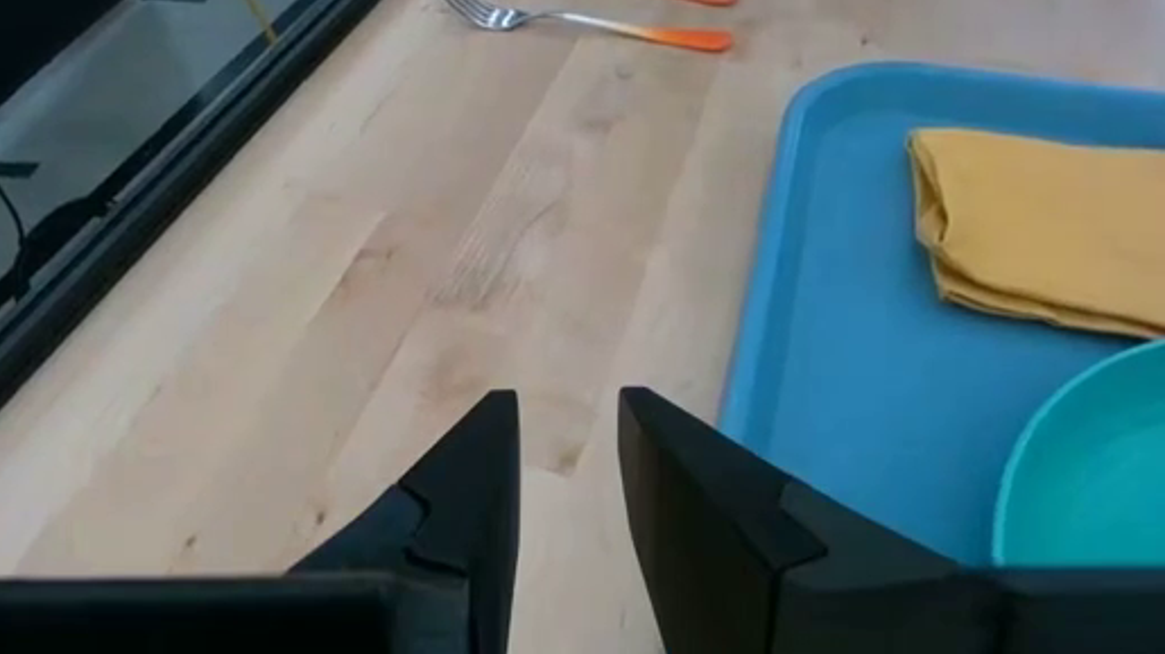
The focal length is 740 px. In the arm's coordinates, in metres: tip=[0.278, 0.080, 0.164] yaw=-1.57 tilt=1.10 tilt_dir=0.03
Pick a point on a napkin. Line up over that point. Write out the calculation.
Napkin: pixel (1062, 229)
Going straight down, the gripper lands: below the picture
Error right in the picture ≈ 0.244 m
Error up in the picture ≈ 0.187 m
Picture right, in the arm's axes = (cos(yaw), sin(yaw)) = (cos(-1.57), sin(-1.57)) = (0.001, -1.000)
Picture up, in the arm's axes = (-sin(yaw), cos(yaw)) = (1.000, 0.001)
Move = error right * picture right + error up * picture up = 0.244 * (0.001, -1.000) + 0.187 * (1.000, 0.001) = (0.187, -0.244) m
New position = tip + move = (0.278, 0.080) + (0.187, -0.244) = (0.465, -0.164) m
Length of the move = sqrt(0.187^2 + (-0.244)^2) = 0.307 m
Already lined up (within 0.02 m)? 0.307 >= 0.02, so no
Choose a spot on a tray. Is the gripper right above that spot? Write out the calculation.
Tray: pixel (890, 385)
Going straight down, the gripper lands: below the picture
Error right in the picture ≈ 0.145 m
Error up in the picture ≈ 0.116 m
Picture right, in the arm's axes = (cos(yaw), sin(yaw)) = (cos(-1.57), sin(-1.57)) = (0.001, -1.000)
Picture up, in the arm's axes = (-sin(yaw), cos(yaw)) = (1.000, 0.001)
Move = error right * picture right + error up * picture up = 0.145 * (0.001, -1.000) + 0.116 * (1.000, 0.001) = (0.116, -0.145) m
New position = tip + move = (0.278, 0.080) + (0.116, -0.145) = (0.394, -0.065) m
Length of the move = sqrt(0.116^2 + (-0.145)^2) = 0.186 m
Lined up (within 0.02 m)? 0.186 >= 0.02, so no
